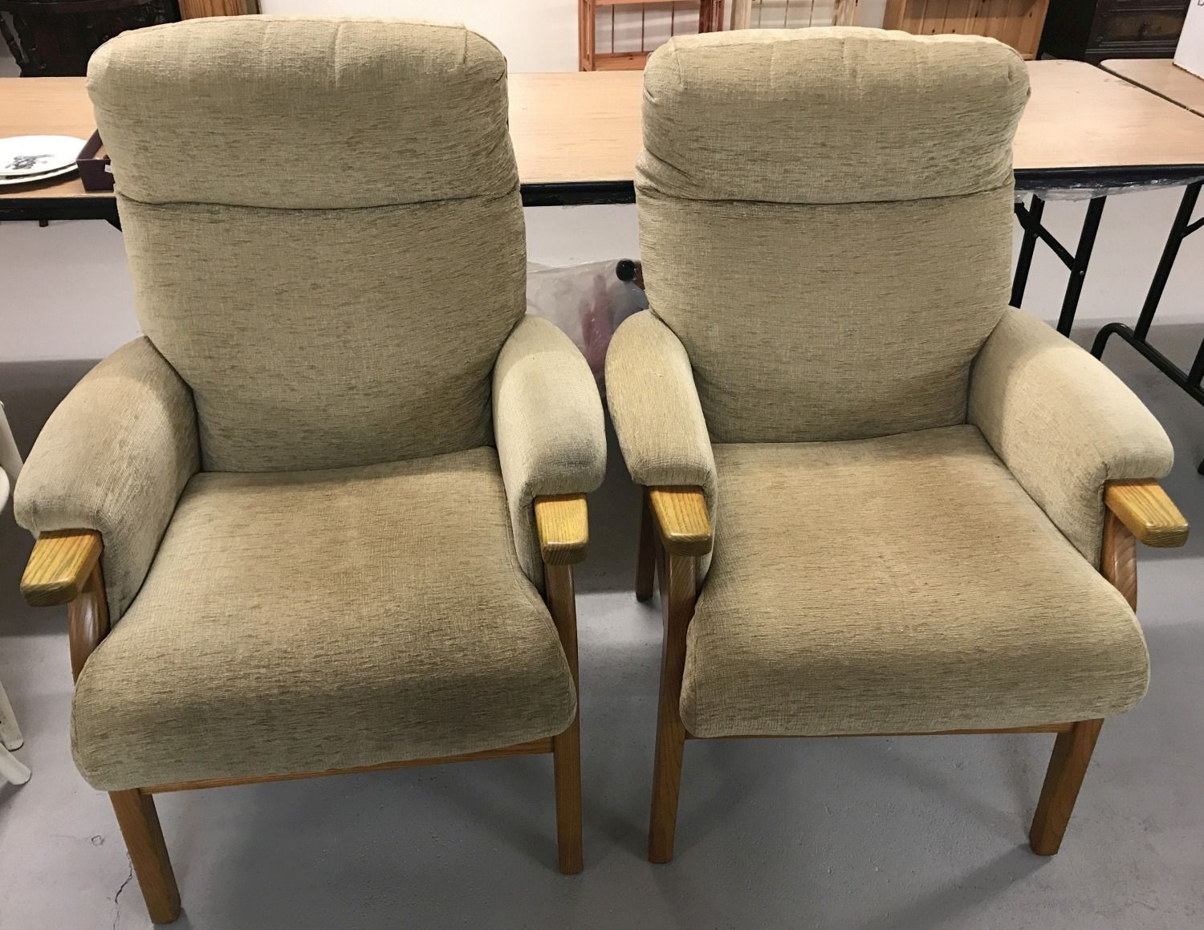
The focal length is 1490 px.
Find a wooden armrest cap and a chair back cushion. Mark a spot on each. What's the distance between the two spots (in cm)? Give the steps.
Wooden armrest cap: pixel (1146, 513), depth ≈ 157.6 cm
Chair back cushion: pixel (319, 230), depth ≈ 177.8 cm
Difference in the image plane ≈ 96.8 cm
Depth difference = 177.8 - 157.6 = 20.2 cm
Distance = sqrt(difference in the image plane^2 + depth difference^2) = sqrt(96.8^2 + 20.2^2) = 98.9 cm
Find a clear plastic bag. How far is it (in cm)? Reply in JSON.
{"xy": [587, 302], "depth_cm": 248.5}
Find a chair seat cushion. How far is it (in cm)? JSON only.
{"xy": [325, 629], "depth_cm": 156.0}
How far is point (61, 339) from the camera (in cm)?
282.5
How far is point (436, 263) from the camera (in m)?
1.808
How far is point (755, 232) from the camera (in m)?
1.836
